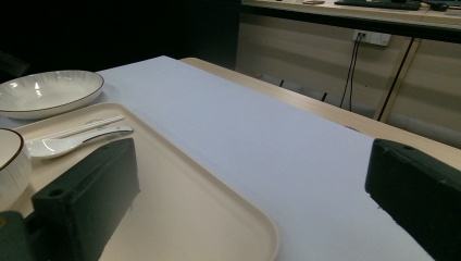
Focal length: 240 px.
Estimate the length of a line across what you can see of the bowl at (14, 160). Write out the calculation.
Physical size ~ 6.7 cm
Edges: (15, 132), (15, 199)
Size in pixels = 199 - 132 = 67 px
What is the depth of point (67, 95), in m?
0.46
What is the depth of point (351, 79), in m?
1.36
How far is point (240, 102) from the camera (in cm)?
44.7
